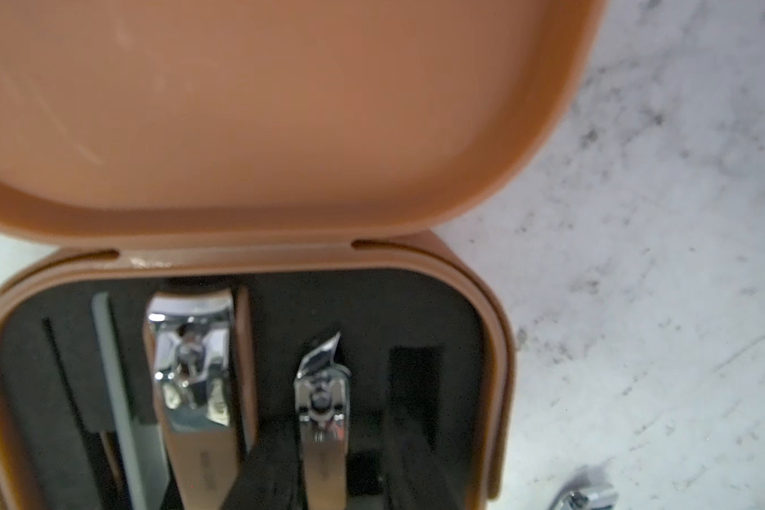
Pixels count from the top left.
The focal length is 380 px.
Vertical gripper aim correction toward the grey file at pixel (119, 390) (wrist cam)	up
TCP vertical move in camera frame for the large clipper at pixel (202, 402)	up
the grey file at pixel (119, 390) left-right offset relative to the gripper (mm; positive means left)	+45
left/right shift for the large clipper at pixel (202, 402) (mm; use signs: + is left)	+26
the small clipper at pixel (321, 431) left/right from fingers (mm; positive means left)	+4
